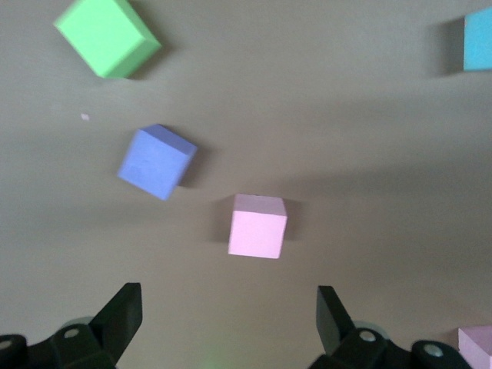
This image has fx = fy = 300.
After a left-right flip of the picture, where would the green block located at (104,30) sit relative to the deep pink block located at (258,215): left or right?
Answer: right
With image x growing to the right, if the target is the deep pink block located at (258,215) and the gripper is at the purple block located at (157,157), is the error (target x minus gripper x) negative or positive?
Answer: positive
With x increasing rightward, is the step dx from the image centre to the green block located at (104,30) positive?
Answer: no
